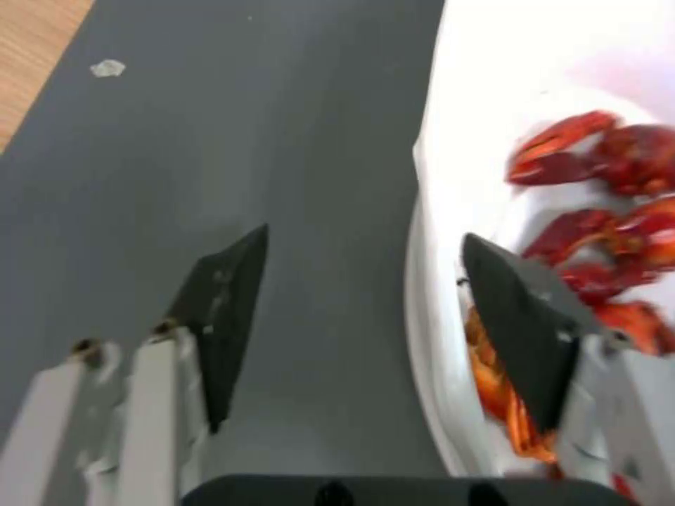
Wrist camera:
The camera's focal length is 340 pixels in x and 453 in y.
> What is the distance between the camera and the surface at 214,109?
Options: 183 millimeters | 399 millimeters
183 millimeters
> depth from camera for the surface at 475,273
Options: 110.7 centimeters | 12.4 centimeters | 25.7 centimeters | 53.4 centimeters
12.4 centimeters
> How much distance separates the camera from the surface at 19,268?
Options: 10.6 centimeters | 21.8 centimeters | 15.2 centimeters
15.2 centimeters
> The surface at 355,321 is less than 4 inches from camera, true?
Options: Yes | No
No
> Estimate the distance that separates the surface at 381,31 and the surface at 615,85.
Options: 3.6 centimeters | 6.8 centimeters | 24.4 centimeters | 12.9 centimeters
12.9 centimeters
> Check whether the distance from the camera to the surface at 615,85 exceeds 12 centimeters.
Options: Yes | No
Yes
